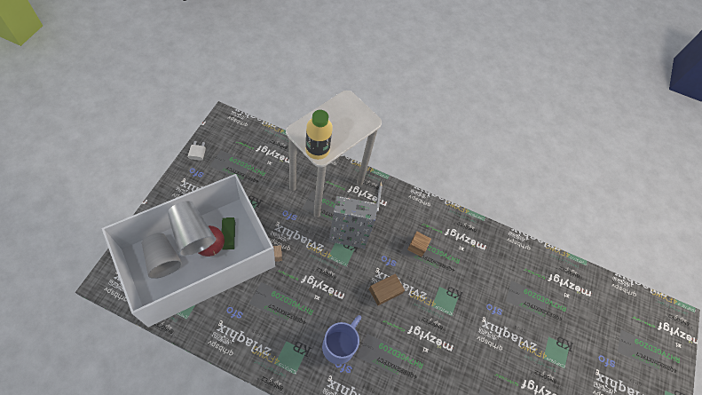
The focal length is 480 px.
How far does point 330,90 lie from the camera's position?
95.43 inches

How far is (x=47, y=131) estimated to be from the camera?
2.142 m

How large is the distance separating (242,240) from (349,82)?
1527mm

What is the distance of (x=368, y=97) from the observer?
2432 mm

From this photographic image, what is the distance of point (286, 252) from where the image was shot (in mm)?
1129

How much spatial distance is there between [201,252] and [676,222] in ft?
7.284

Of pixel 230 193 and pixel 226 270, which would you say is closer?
pixel 226 270

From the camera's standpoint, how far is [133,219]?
1.009 m

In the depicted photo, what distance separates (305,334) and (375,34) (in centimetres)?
200.4

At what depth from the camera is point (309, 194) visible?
1.205m

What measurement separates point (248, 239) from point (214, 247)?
0.352 ft

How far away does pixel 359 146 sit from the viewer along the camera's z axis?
2291 mm

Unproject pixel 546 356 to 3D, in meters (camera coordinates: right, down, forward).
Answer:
(0.433, 0.353, 1.087)

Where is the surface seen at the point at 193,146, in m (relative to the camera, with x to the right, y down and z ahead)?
(-0.403, -0.132, 1.213)

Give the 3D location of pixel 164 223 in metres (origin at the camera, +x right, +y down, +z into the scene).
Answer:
(-0.428, 0.059, 1.087)

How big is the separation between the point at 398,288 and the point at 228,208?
450mm

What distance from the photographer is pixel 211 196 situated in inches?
43.13

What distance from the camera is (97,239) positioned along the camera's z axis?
1942mm

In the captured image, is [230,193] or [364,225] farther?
[230,193]

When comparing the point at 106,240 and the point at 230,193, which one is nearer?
the point at 106,240

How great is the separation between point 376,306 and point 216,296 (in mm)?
362
